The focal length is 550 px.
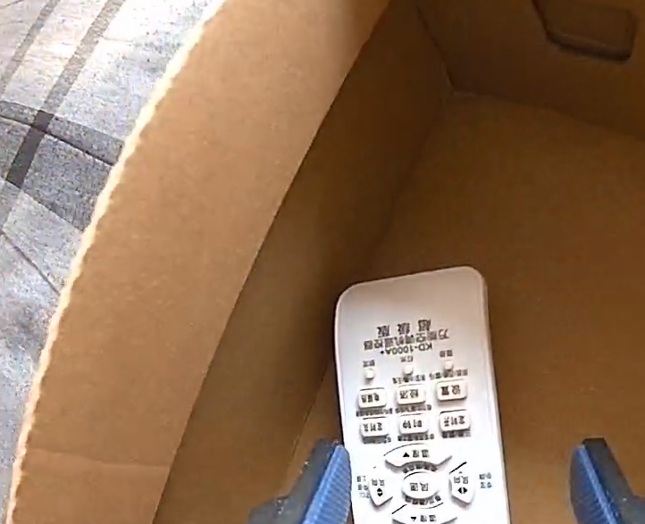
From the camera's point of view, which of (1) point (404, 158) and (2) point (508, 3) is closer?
(2) point (508, 3)

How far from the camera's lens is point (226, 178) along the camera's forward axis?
0.125 metres

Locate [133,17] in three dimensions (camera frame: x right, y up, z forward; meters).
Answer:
(-0.138, 0.165, 0.338)

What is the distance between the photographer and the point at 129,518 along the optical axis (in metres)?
0.126

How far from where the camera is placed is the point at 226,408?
15.6cm

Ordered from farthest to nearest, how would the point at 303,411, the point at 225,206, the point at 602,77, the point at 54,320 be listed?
the point at 303,411 → the point at 602,77 → the point at 225,206 → the point at 54,320

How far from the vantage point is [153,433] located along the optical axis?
127 millimetres

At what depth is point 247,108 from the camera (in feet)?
0.404

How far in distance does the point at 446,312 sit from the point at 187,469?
87mm

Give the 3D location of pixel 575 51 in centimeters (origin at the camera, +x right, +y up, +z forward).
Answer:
(7.1, 6.5, 14.3)

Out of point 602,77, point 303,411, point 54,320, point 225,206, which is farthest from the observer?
point 303,411

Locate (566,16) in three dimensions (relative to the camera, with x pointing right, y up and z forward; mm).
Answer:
(63, 70, 131)

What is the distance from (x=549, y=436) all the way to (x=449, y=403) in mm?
34

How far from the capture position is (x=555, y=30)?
140mm

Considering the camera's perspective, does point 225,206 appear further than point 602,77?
No

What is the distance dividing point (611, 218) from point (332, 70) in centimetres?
9.8

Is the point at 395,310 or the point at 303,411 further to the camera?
the point at 303,411

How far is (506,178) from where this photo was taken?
179 millimetres

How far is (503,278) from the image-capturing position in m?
0.170

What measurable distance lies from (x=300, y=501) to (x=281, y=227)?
78 millimetres

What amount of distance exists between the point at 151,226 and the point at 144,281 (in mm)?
12

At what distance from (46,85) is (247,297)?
0.326 m

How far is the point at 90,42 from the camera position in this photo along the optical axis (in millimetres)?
357
